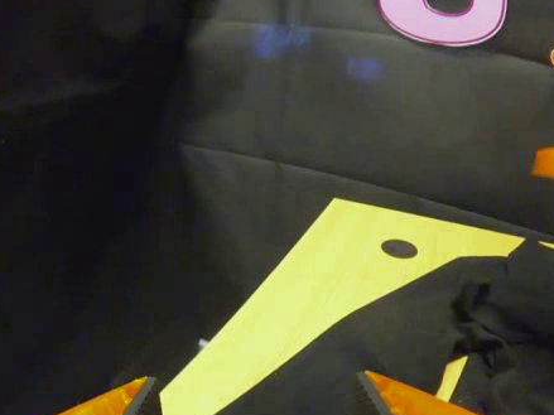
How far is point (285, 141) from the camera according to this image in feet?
2.807

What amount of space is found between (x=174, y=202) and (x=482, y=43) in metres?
0.768

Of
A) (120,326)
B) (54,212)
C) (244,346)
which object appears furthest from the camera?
(120,326)

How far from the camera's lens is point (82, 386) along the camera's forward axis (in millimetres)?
619

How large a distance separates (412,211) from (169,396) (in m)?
0.659

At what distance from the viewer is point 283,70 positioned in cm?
80.2

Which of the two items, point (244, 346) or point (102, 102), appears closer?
point (244, 346)

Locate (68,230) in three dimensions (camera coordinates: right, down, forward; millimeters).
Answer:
(-314, 40, 545)

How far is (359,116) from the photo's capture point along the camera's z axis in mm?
773

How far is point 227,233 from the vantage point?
38.12 inches

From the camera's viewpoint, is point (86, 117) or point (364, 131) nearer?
point (86, 117)

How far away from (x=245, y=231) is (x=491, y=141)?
597 mm

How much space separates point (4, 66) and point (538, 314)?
63.6 cm

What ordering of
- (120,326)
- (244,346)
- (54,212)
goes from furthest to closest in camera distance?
(120,326) > (54,212) > (244,346)

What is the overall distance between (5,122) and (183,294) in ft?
2.312

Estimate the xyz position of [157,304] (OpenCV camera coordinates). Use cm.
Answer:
(-28.1, 26.1, 88.6)

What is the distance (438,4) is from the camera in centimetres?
63.2

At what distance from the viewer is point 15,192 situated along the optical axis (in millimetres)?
419

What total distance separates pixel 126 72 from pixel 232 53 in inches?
11.76

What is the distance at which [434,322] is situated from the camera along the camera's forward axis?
34.6cm

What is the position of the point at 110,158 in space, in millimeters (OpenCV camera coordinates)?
(-275, -93, 617)

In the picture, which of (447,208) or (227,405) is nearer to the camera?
(227,405)

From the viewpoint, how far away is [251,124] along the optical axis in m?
0.863
